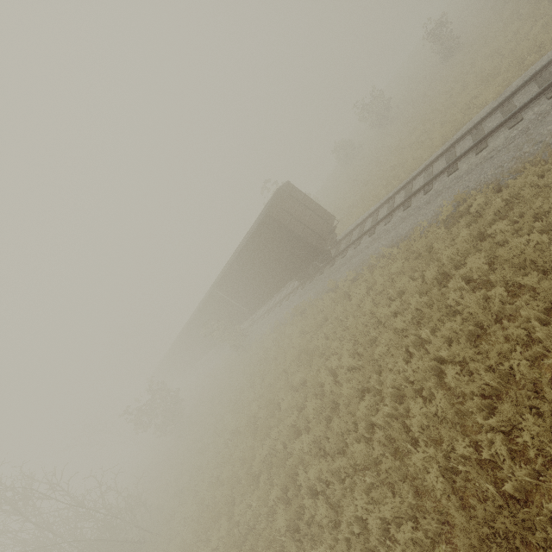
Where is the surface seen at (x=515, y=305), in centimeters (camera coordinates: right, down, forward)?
(526, 65, 607)

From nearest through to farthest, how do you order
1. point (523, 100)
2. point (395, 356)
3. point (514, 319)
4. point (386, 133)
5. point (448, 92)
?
point (514, 319), point (395, 356), point (523, 100), point (448, 92), point (386, 133)

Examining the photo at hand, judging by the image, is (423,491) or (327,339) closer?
(423,491)

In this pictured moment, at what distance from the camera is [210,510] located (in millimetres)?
10961

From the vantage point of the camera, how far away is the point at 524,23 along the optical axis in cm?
1322

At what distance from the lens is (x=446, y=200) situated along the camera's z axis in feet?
32.6

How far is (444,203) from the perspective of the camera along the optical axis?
9211 mm

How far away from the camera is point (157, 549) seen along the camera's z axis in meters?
15.0

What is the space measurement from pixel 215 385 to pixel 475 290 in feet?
73.4

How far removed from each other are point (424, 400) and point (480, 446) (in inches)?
61.0

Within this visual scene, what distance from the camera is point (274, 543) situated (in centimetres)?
755

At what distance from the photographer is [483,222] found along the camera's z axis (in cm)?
769

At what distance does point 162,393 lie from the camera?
83.4 ft

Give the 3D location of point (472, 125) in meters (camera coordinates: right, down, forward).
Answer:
(7.60, -5.83, 10.69)

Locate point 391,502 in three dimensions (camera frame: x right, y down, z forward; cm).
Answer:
(235, 462, 563)

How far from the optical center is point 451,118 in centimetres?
1387

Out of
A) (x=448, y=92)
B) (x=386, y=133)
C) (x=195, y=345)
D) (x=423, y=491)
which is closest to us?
(x=423, y=491)

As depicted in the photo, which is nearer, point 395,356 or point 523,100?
point 395,356

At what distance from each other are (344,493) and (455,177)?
1068 cm

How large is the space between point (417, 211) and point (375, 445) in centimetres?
885

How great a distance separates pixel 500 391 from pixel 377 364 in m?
3.39

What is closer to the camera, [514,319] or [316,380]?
[514,319]

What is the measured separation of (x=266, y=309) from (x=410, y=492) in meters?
18.5
